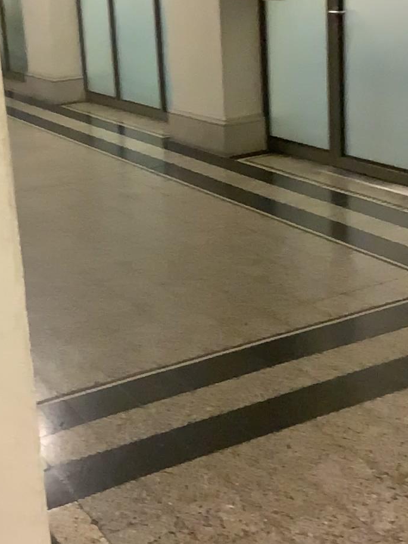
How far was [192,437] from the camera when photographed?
10.0ft

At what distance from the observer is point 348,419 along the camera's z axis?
3.11 meters

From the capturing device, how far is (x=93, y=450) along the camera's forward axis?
3003mm

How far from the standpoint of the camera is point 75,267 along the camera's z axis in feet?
15.3

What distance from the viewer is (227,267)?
4.58 metres

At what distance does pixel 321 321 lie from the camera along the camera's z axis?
12.8 ft

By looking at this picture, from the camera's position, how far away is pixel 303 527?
2.58m

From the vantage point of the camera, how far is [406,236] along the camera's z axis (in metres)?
4.85
